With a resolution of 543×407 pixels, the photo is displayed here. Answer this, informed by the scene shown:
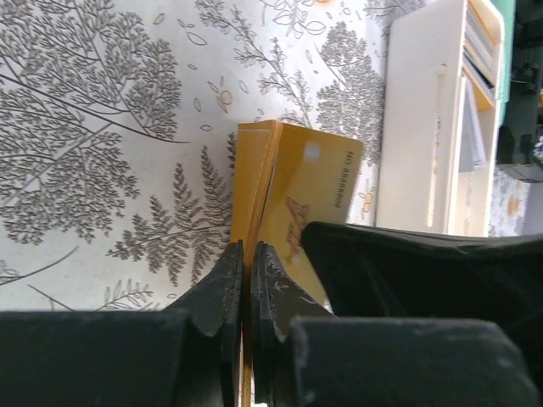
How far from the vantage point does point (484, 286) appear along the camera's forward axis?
0.344 ft

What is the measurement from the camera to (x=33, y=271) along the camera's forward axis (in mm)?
137

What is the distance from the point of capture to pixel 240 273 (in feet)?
0.351

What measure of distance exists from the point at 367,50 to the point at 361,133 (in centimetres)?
6.4

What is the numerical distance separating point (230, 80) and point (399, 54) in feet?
0.558

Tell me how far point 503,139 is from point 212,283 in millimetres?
528

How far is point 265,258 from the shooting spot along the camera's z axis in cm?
12.1

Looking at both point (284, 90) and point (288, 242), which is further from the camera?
point (284, 90)

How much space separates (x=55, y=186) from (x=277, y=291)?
0.104 metres

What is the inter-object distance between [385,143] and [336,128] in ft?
0.206

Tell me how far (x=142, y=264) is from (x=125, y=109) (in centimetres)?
7.1

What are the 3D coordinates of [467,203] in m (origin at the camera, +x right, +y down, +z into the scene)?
(0.180, 0.000, 0.342)

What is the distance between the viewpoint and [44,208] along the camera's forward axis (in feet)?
0.453

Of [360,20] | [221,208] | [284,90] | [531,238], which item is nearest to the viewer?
[531,238]

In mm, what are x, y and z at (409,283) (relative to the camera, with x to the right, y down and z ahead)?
(48, 28, 130)

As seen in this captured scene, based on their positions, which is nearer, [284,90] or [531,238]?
[531,238]

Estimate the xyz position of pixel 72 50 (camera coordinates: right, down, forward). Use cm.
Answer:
(-7.9, -6.1, 14.1)

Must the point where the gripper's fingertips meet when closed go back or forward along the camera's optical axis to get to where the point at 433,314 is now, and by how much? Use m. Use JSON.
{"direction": "back", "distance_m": 0.026}

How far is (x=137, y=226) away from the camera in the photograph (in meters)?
0.166

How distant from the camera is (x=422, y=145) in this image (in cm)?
28.4

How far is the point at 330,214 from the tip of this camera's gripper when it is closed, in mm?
46

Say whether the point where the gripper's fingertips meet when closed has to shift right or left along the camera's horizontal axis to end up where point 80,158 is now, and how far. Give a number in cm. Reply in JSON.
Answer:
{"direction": "left", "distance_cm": 7.0}

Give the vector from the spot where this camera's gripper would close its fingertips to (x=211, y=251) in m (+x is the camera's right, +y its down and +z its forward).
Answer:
(-0.024, 0.006, 0.049)

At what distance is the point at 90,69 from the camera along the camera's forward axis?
14.6 centimetres

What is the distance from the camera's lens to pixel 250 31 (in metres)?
0.204

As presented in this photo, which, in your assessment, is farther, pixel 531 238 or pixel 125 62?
pixel 125 62

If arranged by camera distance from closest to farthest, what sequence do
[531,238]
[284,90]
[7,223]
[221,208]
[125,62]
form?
[531,238]
[7,223]
[125,62]
[221,208]
[284,90]
